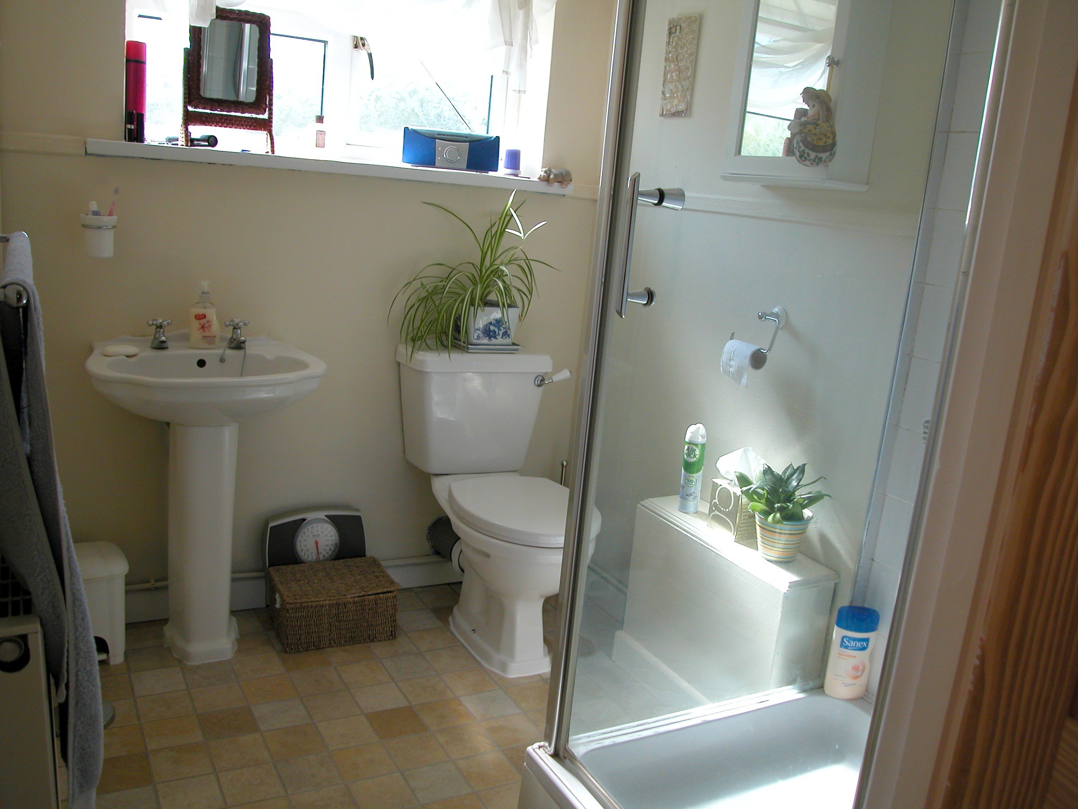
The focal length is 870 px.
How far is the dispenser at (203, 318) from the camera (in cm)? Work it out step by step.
Opposite edges: (203, 280), (203, 348)
Actual size ≈ 17.7 cm
Apparent size = 348 - 280 = 68 px
Depth = focal length · actual size / apparent size = 870 · 17.7 / 68 = 226.5 cm
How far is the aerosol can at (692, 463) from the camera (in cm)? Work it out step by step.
Opposite edges: (697, 423), (687, 512)
Actual size ≈ 23.9 cm
Apparent size = √((697 - 687)² + (512 - 423)²) = 90 px
Depth = focal length · actual size / apparent size = 870 · 23.9 / 90 = 231.0 cm
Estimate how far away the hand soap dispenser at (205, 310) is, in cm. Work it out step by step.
Opposite edges: (204, 280), (203, 348)
Actual size ≈ 17.8 cm
Apparent size = √((204 - 203)² + (348 - 280)²) = 68 px
Depth = focal length · actual size / apparent size = 870 · 17.8 / 68 = 227.7 cm
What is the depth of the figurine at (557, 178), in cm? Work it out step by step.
Opposite edges: (539, 175), (572, 179)
Actual size ≈ 10.4 cm
Apparent size = √((572 - 539)² + (179 - 175)²) = 33 px
Depth = focal length · actual size / apparent size = 870 · 10.4 / 33 = 274.2 cm
